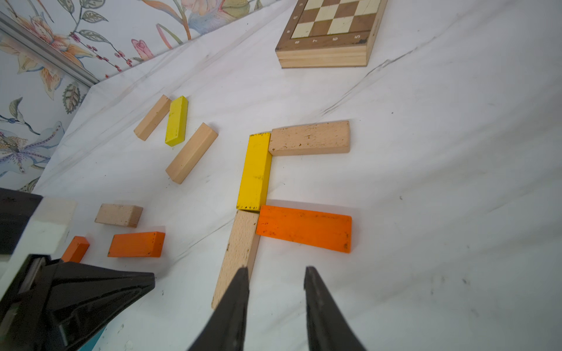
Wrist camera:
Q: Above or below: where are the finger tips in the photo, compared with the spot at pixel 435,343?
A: above
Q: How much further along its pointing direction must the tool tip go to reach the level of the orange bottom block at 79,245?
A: 0.160 meters
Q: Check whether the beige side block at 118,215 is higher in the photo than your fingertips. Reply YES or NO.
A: YES
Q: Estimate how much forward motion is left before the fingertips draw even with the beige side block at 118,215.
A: 0.171 meters
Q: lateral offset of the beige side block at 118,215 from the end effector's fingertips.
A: 0.238 meters to the left
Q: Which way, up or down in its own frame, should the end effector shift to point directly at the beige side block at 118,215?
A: down
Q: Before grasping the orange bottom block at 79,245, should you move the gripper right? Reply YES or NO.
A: NO
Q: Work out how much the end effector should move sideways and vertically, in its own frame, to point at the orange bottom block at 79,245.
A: 0.308 meters to the left and 0.151 meters down
